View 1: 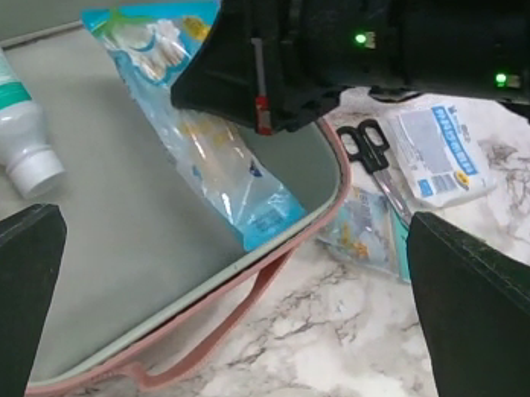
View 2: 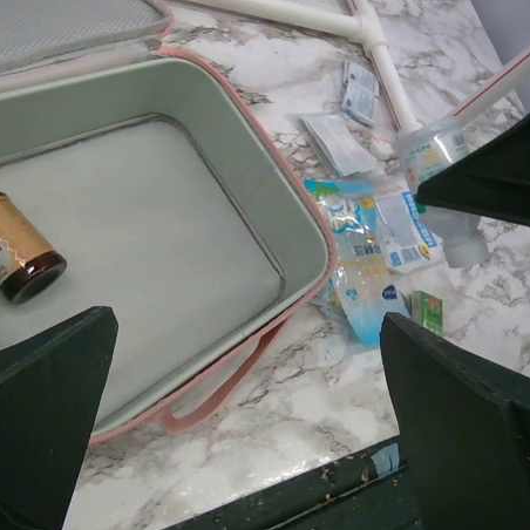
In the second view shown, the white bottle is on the right.
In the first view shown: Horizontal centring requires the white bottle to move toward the right.
